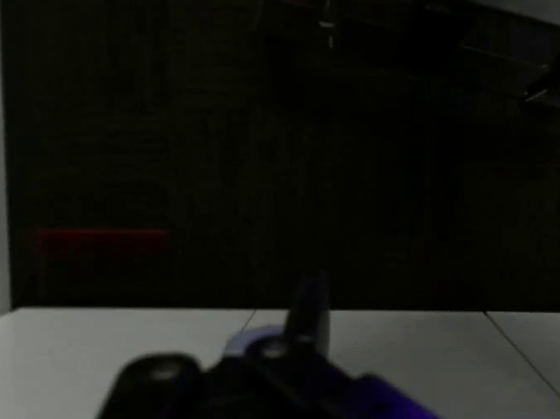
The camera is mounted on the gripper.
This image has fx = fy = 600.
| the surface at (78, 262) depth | 115.9 cm |
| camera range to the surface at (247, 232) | 112.6 cm |
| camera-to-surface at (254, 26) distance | 110.6 cm |
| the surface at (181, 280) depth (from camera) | 114.2 cm |
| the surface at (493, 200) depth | 108.2 cm |
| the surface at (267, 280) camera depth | 112.6 cm |
